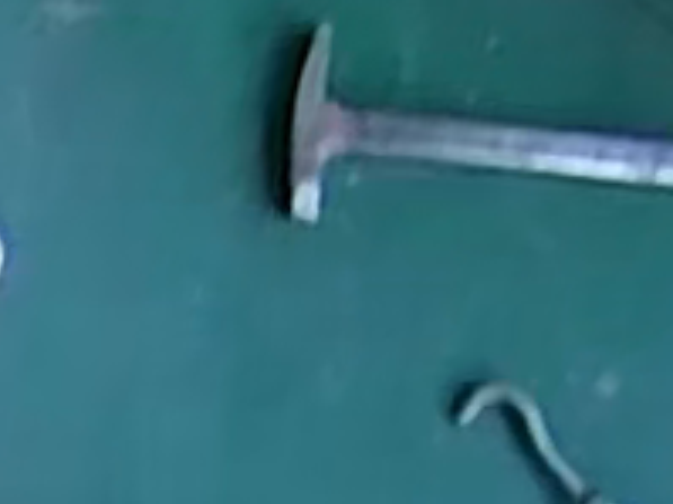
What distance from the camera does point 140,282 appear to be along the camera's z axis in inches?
42.78

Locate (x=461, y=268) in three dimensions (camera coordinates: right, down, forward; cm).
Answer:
(6.4, 0.9, 108.6)

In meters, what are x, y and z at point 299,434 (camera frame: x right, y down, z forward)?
(-0.019, 0.095, 1.096)

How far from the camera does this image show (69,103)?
1086mm

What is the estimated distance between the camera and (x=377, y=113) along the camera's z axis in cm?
108.9

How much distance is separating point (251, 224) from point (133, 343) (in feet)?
0.28

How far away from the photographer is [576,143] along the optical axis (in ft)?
3.57

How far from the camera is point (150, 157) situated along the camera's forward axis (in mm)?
1086

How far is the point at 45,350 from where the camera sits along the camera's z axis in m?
1.08

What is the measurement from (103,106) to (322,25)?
121 millimetres

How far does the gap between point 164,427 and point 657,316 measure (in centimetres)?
26.6

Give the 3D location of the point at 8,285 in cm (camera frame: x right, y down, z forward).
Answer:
(-17.0, 1.7, 108.3)

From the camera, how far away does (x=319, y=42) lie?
1088 millimetres

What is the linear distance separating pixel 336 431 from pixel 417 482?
50mm

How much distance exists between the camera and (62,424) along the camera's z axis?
1.09m

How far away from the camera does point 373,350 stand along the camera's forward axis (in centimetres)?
109.1
